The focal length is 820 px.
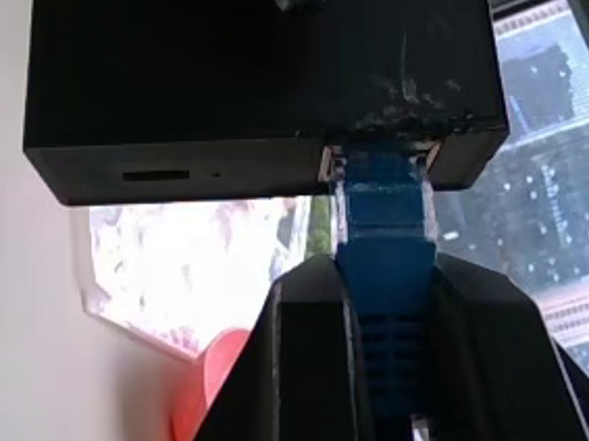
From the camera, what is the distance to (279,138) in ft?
0.327

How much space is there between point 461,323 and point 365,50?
4.0 cm

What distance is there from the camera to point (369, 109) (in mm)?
101

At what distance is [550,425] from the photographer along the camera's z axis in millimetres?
65

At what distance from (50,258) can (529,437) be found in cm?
37.6

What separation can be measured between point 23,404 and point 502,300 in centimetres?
31.4

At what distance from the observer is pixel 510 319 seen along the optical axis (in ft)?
0.251

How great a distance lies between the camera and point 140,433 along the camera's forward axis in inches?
17.69

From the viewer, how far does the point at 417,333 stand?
0.087 meters

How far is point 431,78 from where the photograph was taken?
0.103 m

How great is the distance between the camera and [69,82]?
0.316ft

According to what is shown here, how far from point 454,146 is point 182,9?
0.038 meters

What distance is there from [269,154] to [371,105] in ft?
0.046

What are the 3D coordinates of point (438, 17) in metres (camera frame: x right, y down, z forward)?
(0.018, -0.025, 0.104)

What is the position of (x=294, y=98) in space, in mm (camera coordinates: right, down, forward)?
(0, -15, 99)

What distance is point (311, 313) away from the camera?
79mm

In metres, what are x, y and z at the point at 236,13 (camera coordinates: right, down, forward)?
(-0.007, -0.025, 0.098)
